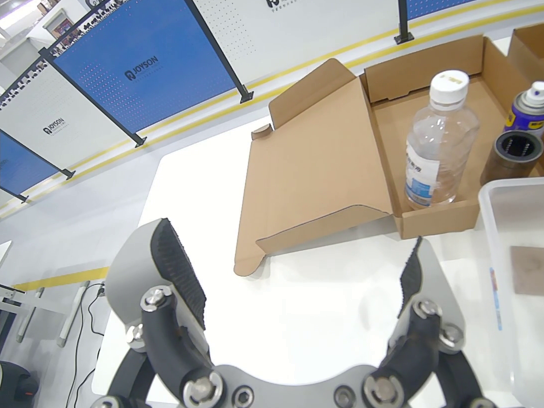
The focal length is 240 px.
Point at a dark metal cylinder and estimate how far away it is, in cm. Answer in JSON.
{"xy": [515, 152], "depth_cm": 27.4}
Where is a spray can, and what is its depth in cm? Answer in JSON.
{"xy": [533, 106], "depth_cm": 24.9}
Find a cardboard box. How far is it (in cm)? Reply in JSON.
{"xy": [329, 171], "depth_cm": 38.0}
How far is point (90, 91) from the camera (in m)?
2.23
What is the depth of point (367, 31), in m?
1.94
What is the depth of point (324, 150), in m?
0.41
